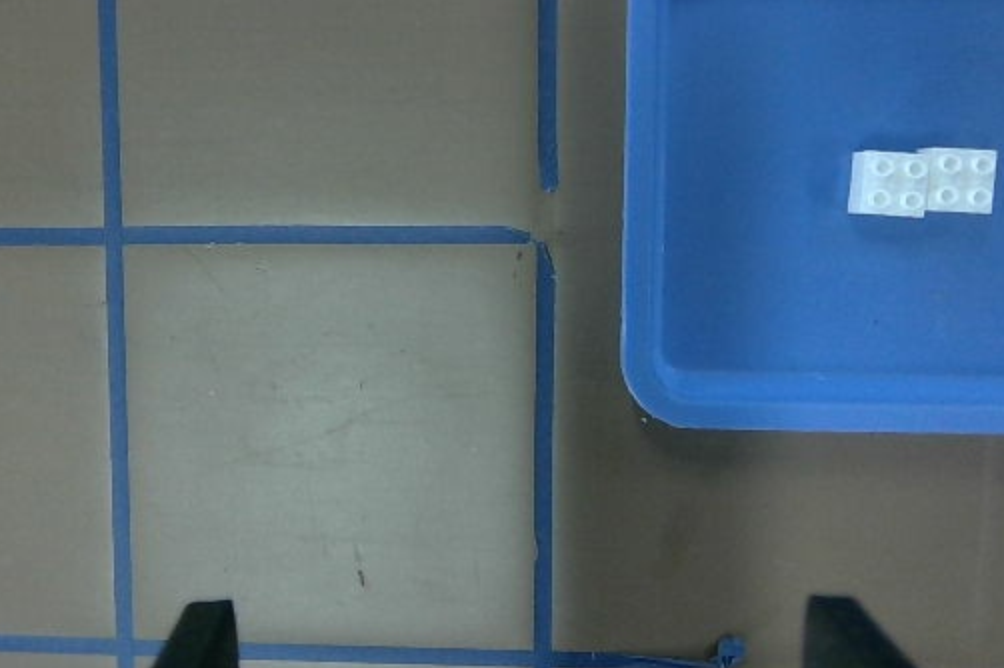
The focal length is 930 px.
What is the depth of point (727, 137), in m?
0.495
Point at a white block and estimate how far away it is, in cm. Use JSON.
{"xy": [891, 181], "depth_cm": 47.1}
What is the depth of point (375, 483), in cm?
52.4
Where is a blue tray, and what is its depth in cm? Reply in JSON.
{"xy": [811, 31], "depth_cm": 48.8}
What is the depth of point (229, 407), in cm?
52.6
